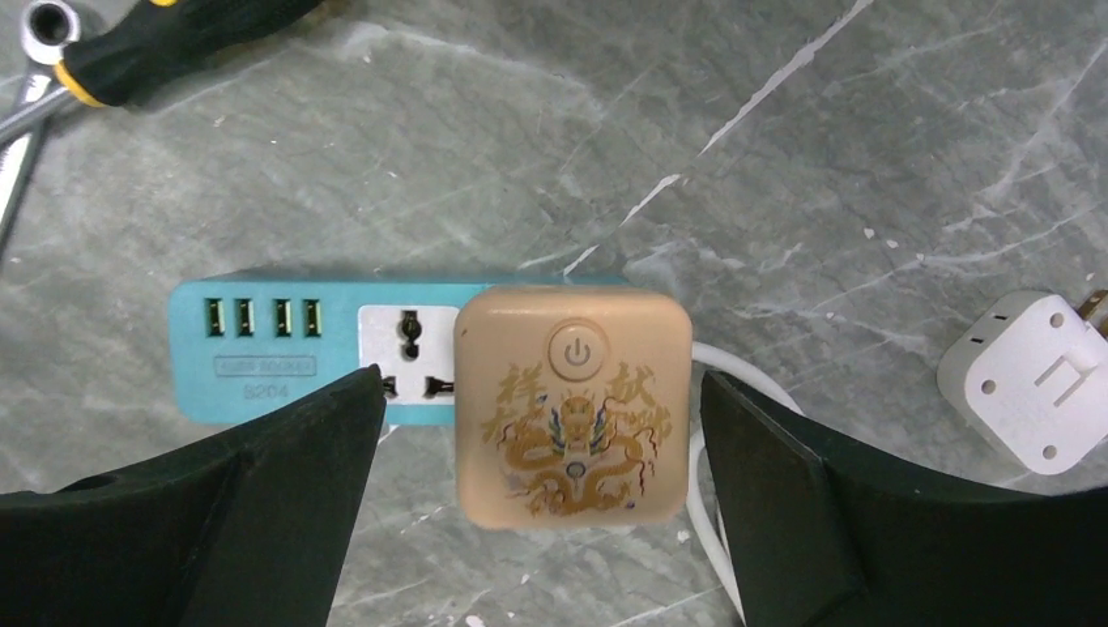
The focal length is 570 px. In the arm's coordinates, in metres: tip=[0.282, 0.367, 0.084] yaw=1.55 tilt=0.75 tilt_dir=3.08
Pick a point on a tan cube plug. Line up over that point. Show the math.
Tan cube plug: at (574, 406)
Going straight down, the gripper lands at: (542, 381)
Error right in the image: about 0.008 m
Error up in the image: about -0.001 m
Image right, in the arm's axes = (cos(yaw), sin(yaw)) = (cos(1.55), sin(1.55)) = (0.021, 1.000)
Image up, in the arm's axes = (-sin(yaw), cos(yaw)) = (-1.000, 0.021)
Move = error right * image right + error up * image up = 0.008 * (0.021, 1.000) + (-0.001) * (-1.000, 0.021) = (0.001, 0.008) m
Target = tip + move = (0.282, 0.367) + (0.001, 0.008) = (0.283, 0.375) m
Length of the move = sqrt(0.001^2 + 0.008^2) = 0.008 m
Lined up already (within 0.02 m)? 0.008 < 0.02, so yes
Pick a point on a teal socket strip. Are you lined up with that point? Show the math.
Teal socket strip: at (261, 354)
Going straight down, the gripper lands at: (542, 381)
Error right in the image: about -0.092 m
Error up in the image: about 0.000 m
Image right, in the arm's axes = (cos(yaw), sin(yaw)) = (cos(1.55), sin(1.55)) = (0.021, 1.000)
Image up, in the arm's axes = (-sin(yaw), cos(yaw)) = (-1.000, 0.021)
Move = error right * image right + error up * image up = -0.092 * (0.021, 1.000) + 0.000 * (-1.000, 0.021) = (-0.002, -0.092) m
Target = tip + move = (0.282, 0.367) + (-0.002, -0.092) = (0.280, 0.275) m
Length of the move = sqrt((-0.002)^2 + (-0.092)^2) = 0.092 m
Lined up (within 0.02 m)? 0.092 >= 0.02, so no
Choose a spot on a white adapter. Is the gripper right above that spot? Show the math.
White adapter: at (1032, 379)
Going straight down, the gripper lands at: (542, 381)
Error right in the image: about 0.191 m
Error up in the image: about -0.016 m
Image right, in the arm's axes = (cos(yaw), sin(yaw)) = (cos(1.55), sin(1.55)) = (0.021, 1.000)
Image up, in the arm's axes = (-sin(yaw), cos(yaw)) = (-1.000, 0.021)
Move = error right * image right + error up * image up = 0.191 * (0.021, 1.000) + (-0.016) * (-1.000, 0.021) = (0.020, 0.191) m
Target = tip + move = (0.282, 0.367) + (0.020, 0.191) = (0.302, 0.558) m
Length of the move = sqrt(0.020^2 + 0.191^2) = 0.192 m
Lined up (within 0.02 m)? 0.192 >= 0.02, so no
